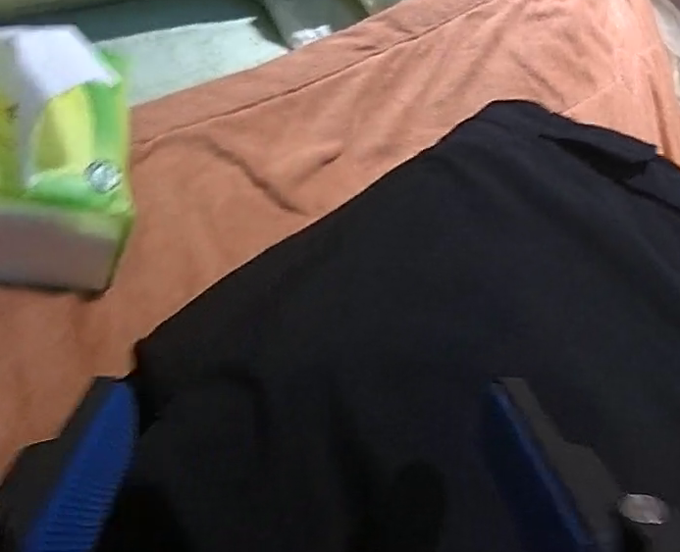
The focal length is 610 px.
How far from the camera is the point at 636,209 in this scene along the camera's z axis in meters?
0.221

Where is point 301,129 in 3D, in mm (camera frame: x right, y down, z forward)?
(-25, -97, 392)

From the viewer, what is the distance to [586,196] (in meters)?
0.212

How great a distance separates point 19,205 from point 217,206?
14.3cm

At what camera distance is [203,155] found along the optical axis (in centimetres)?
34.9

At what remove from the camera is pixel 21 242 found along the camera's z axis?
0.220 meters

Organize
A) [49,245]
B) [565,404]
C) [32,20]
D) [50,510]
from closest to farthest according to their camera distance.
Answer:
[50,510], [565,404], [49,245], [32,20]

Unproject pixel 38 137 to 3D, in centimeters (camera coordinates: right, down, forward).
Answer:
(-11.4, -5.1, 20.5)

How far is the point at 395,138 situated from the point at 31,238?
0.909ft

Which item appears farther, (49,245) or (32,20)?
(32,20)

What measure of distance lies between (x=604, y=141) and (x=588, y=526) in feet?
0.698

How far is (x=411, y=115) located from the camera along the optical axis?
429mm

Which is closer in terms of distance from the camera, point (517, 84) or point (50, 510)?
point (50, 510)

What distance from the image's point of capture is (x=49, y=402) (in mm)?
218

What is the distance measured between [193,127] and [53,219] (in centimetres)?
15.5

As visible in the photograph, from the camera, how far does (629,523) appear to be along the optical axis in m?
0.072

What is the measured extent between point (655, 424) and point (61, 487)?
155 mm

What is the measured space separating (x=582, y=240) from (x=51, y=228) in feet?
0.656

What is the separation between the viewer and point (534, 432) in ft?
0.310

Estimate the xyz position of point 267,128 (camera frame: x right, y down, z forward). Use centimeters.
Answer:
(-4.7, -9.5, 38.0)

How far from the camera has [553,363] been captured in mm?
162

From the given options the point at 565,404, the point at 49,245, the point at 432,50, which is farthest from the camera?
the point at 432,50

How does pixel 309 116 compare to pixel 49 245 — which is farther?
pixel 309 116
